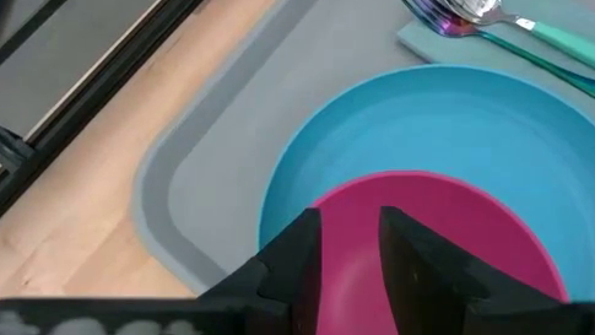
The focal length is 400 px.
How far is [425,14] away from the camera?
0.34 metres

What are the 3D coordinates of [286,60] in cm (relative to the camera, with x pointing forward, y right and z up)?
(35.6, -0.9, 9.6)

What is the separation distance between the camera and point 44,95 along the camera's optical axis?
1482 mm

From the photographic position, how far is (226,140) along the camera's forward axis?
34.2 cm

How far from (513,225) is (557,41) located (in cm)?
19.3

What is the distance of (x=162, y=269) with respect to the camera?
319 mm

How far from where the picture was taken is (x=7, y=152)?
35.0 cm

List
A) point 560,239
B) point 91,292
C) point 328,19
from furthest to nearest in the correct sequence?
1. point 328,19
2. point 91,292
3. point 560,239

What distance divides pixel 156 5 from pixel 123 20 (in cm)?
131.7

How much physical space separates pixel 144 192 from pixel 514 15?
0.34 m

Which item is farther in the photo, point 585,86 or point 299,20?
point 299,20

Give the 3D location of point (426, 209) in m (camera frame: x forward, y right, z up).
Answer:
(0.229, 0.075, -0.024)

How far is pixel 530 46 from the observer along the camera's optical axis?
0.31 meters

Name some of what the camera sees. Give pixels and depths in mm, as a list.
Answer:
- bowl [351,263]: 248 mm

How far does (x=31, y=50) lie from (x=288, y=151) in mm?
1706

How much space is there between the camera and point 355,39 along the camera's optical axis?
35.1cm

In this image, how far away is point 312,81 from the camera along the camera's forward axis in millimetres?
345

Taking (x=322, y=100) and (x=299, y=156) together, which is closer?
(x=299, y=156)
